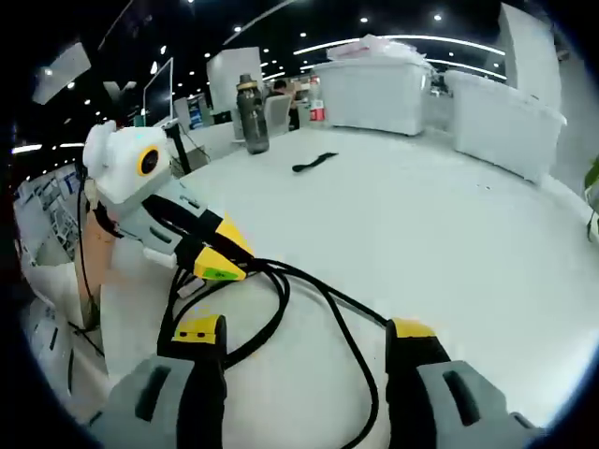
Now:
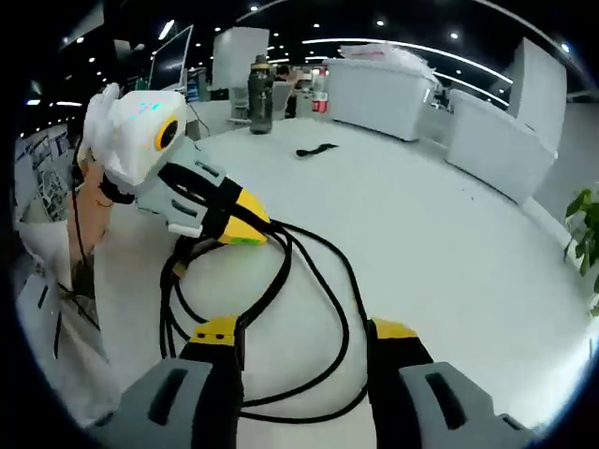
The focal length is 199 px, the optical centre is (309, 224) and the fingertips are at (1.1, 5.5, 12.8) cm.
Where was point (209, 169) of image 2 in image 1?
[191, 203]
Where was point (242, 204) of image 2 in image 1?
[223, 233]
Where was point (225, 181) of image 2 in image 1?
[205, 212]
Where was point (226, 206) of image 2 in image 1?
[206, 237]
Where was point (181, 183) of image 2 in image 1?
[166, 217]
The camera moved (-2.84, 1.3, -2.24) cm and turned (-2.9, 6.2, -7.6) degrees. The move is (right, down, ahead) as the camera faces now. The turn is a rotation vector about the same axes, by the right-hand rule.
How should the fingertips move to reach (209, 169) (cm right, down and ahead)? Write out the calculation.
Match in image 1: (191, 203)
Lens distortion: too large to triangulate
Depth by eye ≈ 17.2 cm
Right of the camera ≈ -9.9 cm
Down from the camera ≈ -5.4 cm
From the fingertips = (right, down, depth) - fingertips = (-9.9, -5.4, 17.2) - (1.1, 5.5, 12.8) = (-11.0, -10.9, 4.4) cm
Would the fingertips close on that exact spot? no
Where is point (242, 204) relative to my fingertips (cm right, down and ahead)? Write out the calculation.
Match in image 1: (223, 233)
Lens distortion: small
Corrected for the turn = (223, 233) rotated by (2.9, -6.2, 7.6) degrees = (196, 210)
Disparity in x = 196 - 242 = -46 px
Pixels from centre = 196 - 309 = -113 px
Depth = (focal length × move right - pixels from centre × move ahead) / disparity = (199 × (-2.84) - (-113) × (-2.24)) / (-46) = (-565.16 - 253.12) / (-46) = -818.28 / (-46) = 17.8 cm
Right of the camera ≈ -6.3 cm
Down from the camera ≈ -1.9 cm
From the fingertips = (right, down, depth) - fingertips = (-6.3, -1.9, 17.8) - (1.1, 5.5, 12.8) = (-7.4, -7.4, 5.0) cm
Would the fingertips close on that exact spot? no
